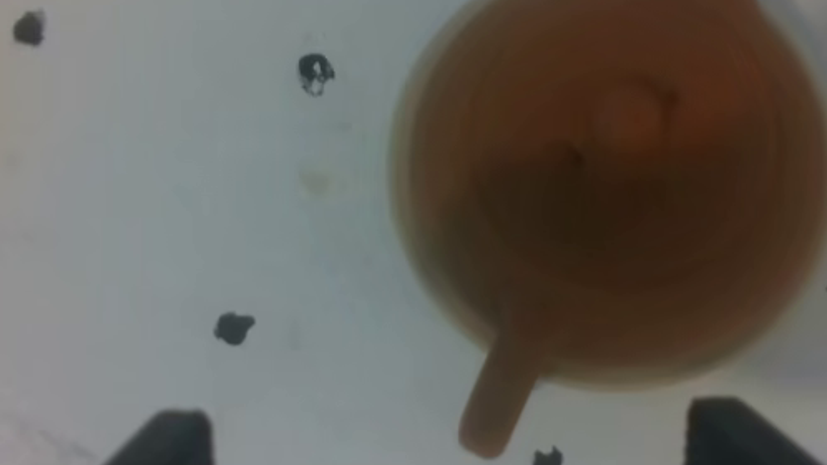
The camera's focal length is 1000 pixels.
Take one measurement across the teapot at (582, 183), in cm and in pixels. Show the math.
Real span ~ 10.6 cm
Endpoints: (410, 256), (813, 86)
Span in the image = sqrt((813 - 410)**2 + (256 - 86)**2) = 437 px
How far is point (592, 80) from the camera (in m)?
0.19
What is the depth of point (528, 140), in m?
0.19
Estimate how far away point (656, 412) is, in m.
0.25
